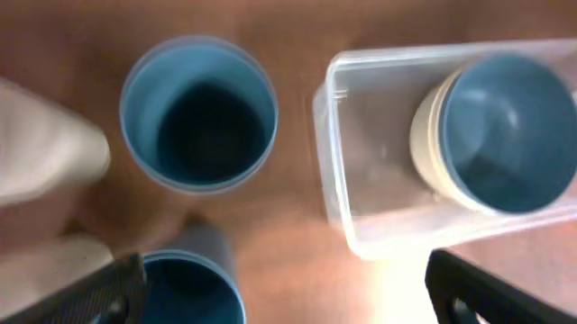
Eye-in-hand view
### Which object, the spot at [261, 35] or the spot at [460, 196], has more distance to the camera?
spot at [261, 35]

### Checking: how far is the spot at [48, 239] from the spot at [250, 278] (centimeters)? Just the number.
21.9

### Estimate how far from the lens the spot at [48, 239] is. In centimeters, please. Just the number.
30.7

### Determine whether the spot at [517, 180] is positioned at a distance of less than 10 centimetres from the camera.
no

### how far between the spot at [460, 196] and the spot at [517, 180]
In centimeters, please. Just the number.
10.5

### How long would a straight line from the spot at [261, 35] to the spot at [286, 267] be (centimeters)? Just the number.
28.1

